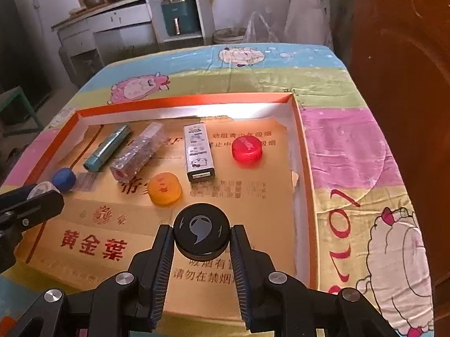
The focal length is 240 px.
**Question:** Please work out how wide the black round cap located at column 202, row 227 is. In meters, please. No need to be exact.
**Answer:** 0.03 m.

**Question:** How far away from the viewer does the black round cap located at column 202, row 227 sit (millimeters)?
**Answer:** 119 mm.

